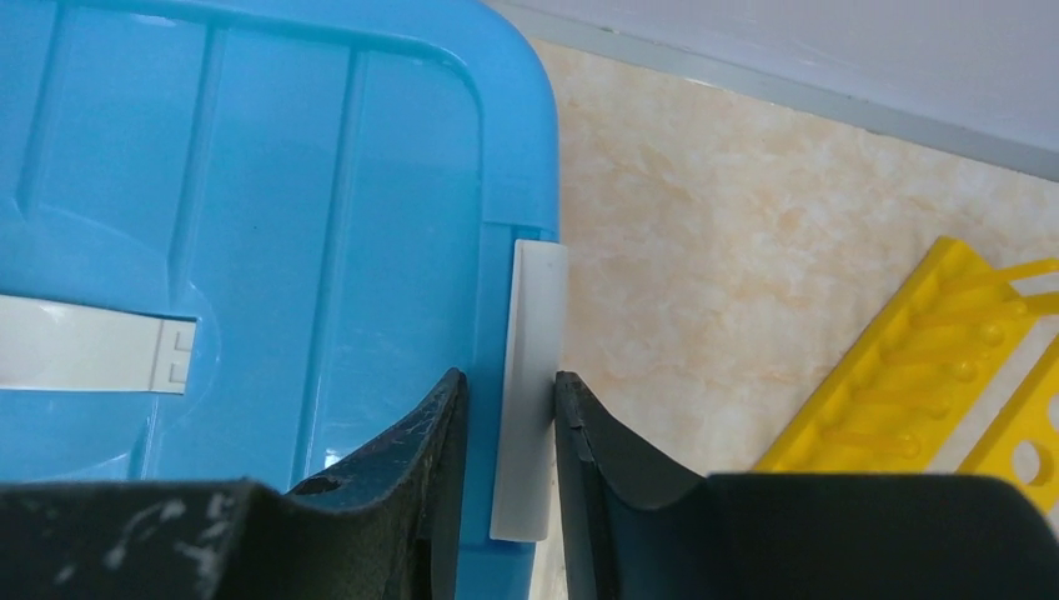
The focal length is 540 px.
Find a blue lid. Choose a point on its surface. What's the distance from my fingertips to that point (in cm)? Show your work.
Where the fingertips would meet: pixel (515, 378), depth ≈ 14.9 cm
Blue lid: pixel (281, 174), depth ≈ 17.0 cm
Forward = object depth - fingertip depth = 17.0 - 14.9 = 2.1 cm
Right of the fingertips ≈ -7.5 cm
Down from the fingertips ≈ -6.1 cm
Straight-line distance = √(forward² + right² + down²) = √(2.1² + (-7.5)² + (-6.1)²) = 9.9 cm
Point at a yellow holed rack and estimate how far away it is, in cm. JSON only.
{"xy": [877, 419], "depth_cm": 32.7}
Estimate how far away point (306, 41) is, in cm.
17.6
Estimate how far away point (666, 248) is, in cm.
34.9
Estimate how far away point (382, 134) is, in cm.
17.3
